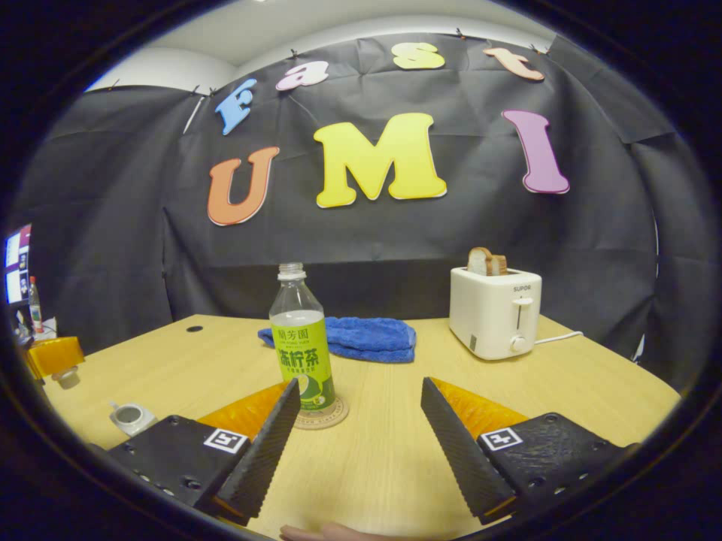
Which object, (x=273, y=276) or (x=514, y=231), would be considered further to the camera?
(x=273, y=276)

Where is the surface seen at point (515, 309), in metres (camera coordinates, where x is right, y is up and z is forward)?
(0.252, -0.070, 0.330)

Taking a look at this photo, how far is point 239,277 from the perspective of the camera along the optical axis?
2.425ft

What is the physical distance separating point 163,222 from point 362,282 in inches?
38.25

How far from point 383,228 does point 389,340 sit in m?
0.323

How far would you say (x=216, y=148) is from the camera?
0.772 m

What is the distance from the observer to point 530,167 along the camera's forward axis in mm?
449

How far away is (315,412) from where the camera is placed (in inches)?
9.79

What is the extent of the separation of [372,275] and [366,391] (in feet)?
1.214

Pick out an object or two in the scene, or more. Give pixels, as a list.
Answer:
- wooden table (577,384)
- water bottle (301,347)

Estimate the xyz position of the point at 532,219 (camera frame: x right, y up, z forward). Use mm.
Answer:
(438, 153, 487)

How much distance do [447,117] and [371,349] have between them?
0.717m

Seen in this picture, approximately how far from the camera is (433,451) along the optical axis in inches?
6.95

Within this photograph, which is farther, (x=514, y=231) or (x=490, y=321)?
(x=514, y=231)

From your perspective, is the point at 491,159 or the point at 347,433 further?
the point at 491,159

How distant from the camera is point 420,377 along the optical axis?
349 millimetres

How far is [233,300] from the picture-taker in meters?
0.763

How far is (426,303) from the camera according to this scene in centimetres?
62.3
